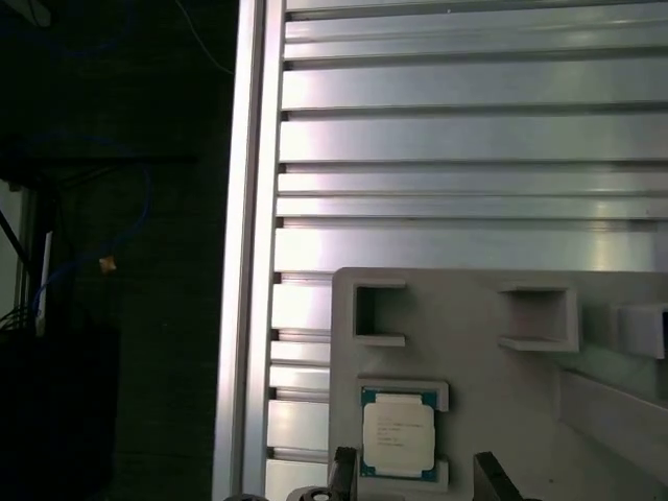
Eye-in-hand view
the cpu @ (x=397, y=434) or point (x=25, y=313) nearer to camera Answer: the cpu @ (x=397, y=434)
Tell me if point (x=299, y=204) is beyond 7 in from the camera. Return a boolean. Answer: true
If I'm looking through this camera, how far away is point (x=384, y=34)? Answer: 11.5 in
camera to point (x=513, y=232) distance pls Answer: 10.8 in
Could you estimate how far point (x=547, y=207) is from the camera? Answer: 10.8 in
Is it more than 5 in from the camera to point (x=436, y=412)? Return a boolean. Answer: true
